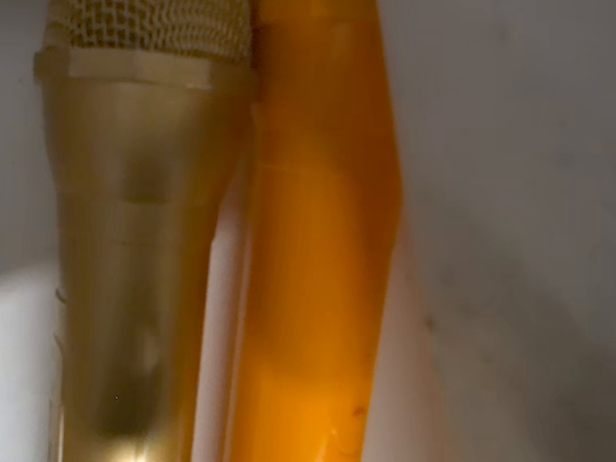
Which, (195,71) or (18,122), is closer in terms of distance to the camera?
(195,71)

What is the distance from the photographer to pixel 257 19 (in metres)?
0.123

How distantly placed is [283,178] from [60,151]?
50 millimetres

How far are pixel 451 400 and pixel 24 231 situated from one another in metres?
0.108

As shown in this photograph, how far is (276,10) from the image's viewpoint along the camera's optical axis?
4.69 inches

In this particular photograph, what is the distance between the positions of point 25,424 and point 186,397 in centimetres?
5.9

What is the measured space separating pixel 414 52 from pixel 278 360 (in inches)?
2.80

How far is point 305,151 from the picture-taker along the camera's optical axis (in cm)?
12.3

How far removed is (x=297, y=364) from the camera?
13.1 centimetres

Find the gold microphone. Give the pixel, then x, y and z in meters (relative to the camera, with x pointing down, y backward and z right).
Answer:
(139, 219), at (-0.002, -0.105, -0.033)

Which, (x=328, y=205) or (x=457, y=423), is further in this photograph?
(x=328, y=205)

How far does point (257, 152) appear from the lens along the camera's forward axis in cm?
13.0

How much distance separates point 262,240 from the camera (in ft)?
0.429

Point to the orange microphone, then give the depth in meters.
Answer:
[314,219], 0.126 meters

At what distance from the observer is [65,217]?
106 millimetres

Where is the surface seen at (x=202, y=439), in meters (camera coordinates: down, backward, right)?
(0.056, -0.160, -0.031)

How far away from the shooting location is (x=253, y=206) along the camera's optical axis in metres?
0.133

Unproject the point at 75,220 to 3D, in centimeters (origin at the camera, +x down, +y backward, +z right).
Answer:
(-0.2, -10.5, -4.7)
